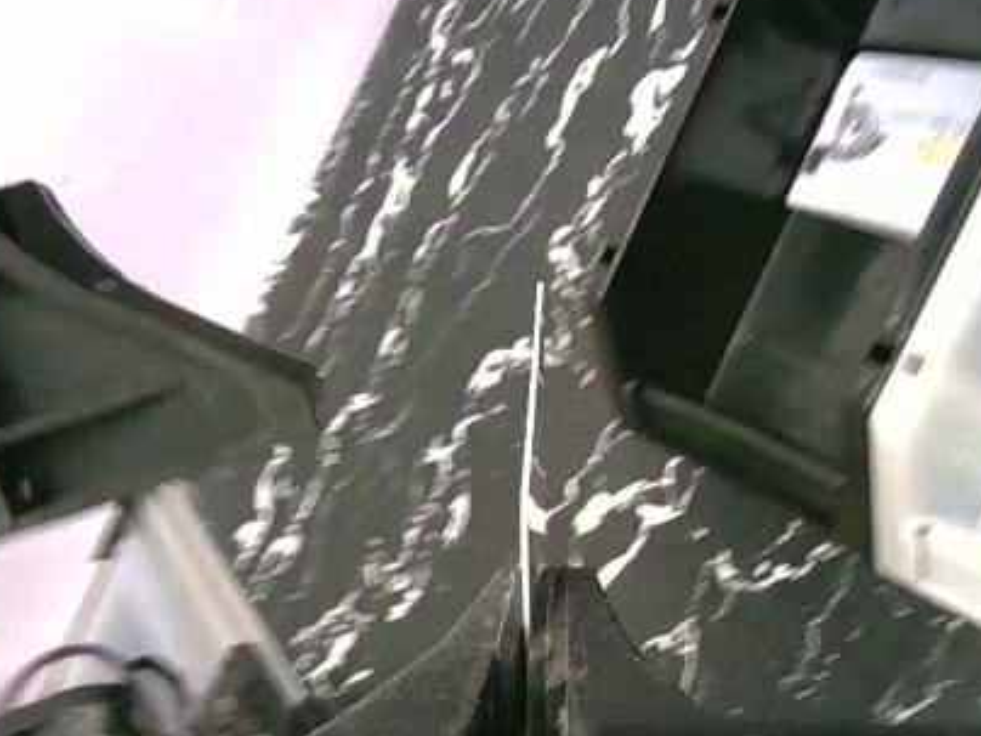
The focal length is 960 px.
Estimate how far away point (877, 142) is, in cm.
34.4
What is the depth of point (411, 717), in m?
0.08
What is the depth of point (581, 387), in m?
0.44
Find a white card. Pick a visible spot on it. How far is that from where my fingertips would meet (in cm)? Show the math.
Where the fingertips would meet: pixel (537, 583), depth ≈ 14.9 cm
White card: pixel (904, 112), depth ≈ 33.9 cm
Forward = object depth − fingertip depth = 33.9 − 14.9 = 19.0 cm
Right of the fingertips ≈ 12.1 cm
Down from the fingertips ≈ -14.6 cm
Straight-line distance = √(forward² + right² + down²) = √(19.0² + 12.1² + (-14.6)²) = 26.8 cm
